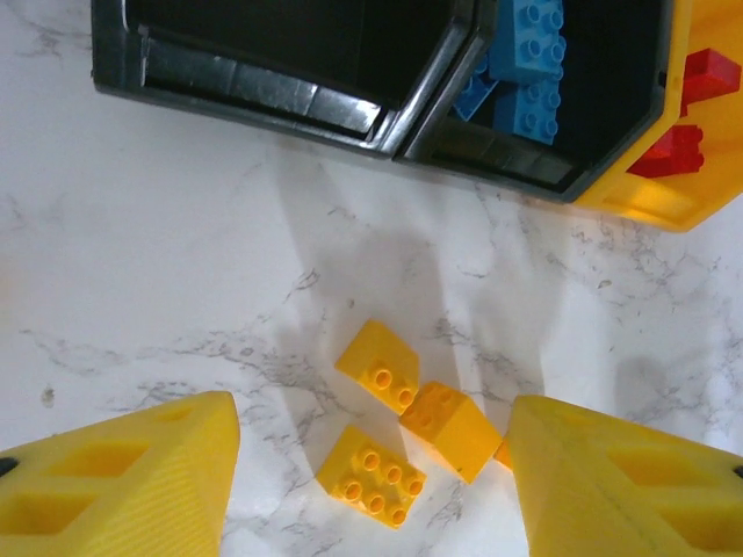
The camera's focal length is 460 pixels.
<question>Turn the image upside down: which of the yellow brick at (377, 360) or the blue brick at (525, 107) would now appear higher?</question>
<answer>The yellow brick.</answer>
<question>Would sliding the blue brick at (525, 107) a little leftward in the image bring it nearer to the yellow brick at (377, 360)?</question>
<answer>Yes.</answer>
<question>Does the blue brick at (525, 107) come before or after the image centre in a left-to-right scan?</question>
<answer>After.</answer>
